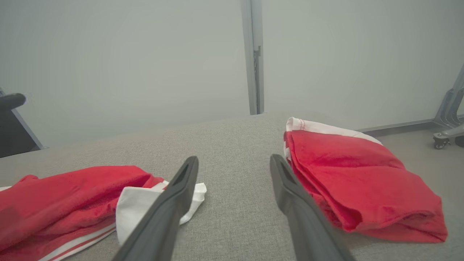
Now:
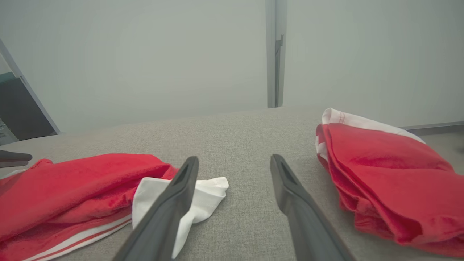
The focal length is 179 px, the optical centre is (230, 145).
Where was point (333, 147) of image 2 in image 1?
[295, 151]
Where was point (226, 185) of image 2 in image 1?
[204, 190]
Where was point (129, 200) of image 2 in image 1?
[113, 208]
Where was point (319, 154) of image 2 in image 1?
[287, 157]
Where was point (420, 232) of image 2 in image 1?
[361, 220]
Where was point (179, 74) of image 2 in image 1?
[163, 85]
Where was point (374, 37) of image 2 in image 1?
[344, 46]
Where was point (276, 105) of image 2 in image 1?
[258, 112]
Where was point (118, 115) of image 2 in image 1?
[103, 127]
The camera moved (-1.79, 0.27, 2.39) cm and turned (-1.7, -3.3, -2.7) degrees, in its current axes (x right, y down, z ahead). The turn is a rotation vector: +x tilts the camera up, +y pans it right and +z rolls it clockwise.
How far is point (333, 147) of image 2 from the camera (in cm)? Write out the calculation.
In image 1: (295, 151)
Lens distortion: small
Corrected for the turn = (295, 151) rotated by (1.7, 3.3, 2.7) degrees = (307, 149)
Shift in x = 307 - 333 = -26 px
Pixels from centre = 307 - 230 = 77 px
Depth = (focal length * move right - pixels from centre * move ahead) / shift = (179 * (-1.79) - 77 * 2.39) / (-26) = (-320.41 - 184.03) / (-26) = -504.44 / (-26) = 19.4 cm
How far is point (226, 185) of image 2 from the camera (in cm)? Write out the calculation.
In image 1: (204, 190)
Lens distortion: small
Corrected for the turn = (204, 190) rotated by (1.7, 3.3, 2.7) degrees = (213, 183)
Shift in x = 213 - 226 = -13 px
Pixels from centre = 213 - 230 = -17 px
Depth = (focal length * move right - pixels from centre * move ahead) / shift = (179 * (-1.79) - (-17) * 2.39) / (-13) = (-320.41 - (-40.63)) / (-13) = -279.78 / (-13) = 21.5 cm
